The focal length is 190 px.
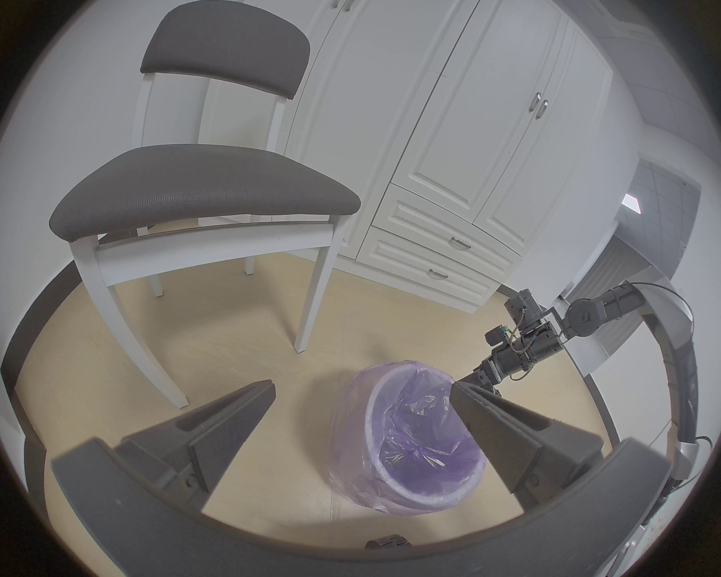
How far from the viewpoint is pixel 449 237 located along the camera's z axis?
0.782 m

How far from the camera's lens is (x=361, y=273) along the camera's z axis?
936 mm

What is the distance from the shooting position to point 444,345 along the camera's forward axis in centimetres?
79.0

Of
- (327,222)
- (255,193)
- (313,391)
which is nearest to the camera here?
(255,193)

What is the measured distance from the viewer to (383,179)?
0.654m

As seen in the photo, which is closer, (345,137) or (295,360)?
(295,360)

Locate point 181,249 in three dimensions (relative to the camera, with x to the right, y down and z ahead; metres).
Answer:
(-0.182, -0.041, 0.154)

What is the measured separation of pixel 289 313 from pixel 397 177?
0.614 meters

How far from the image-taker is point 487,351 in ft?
2.883

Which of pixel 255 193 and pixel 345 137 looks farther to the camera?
pixel 345 137

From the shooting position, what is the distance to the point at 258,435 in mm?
328

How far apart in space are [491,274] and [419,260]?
0.417 meters

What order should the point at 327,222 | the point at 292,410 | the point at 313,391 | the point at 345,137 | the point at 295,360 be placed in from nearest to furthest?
the point at 327,222
the point at 292,410
the point at 313,391
the point at 295,360
the point at 345,137

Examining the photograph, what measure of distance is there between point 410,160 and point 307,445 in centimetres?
89.7

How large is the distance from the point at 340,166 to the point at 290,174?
46.1cm

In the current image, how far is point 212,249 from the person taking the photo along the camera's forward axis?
0.181 m

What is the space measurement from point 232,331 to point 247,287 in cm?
19.2

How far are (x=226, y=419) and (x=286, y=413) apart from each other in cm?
43.3

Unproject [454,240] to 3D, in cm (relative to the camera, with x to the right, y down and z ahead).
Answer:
(41.3, -21.0, 78.3)

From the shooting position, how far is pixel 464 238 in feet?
2.558

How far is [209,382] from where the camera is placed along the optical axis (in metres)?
0.362

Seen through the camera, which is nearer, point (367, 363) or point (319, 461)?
point (319, 461)

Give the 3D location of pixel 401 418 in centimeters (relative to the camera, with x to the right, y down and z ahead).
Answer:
(8.2, 25.0, 32.9)
